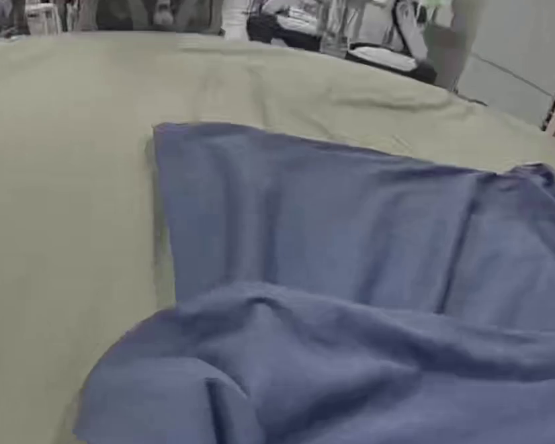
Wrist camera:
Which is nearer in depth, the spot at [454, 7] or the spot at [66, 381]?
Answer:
The spot at [66, 381] is closest.
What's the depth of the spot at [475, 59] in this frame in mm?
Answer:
Its depth is about 2816 millimetres.
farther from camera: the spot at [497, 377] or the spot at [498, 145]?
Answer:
The spot at [498, 145] is further.
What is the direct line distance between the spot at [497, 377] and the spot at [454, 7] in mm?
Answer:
Looks like 3817 millimetres.
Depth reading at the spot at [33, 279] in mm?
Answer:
It's about 186 millimetres away.
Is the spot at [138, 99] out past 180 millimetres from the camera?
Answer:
Yes.
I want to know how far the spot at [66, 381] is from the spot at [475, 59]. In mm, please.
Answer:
My estimate is 3515 millimetres.
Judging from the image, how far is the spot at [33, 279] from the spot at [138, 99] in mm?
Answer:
Just about 326 millimetres.
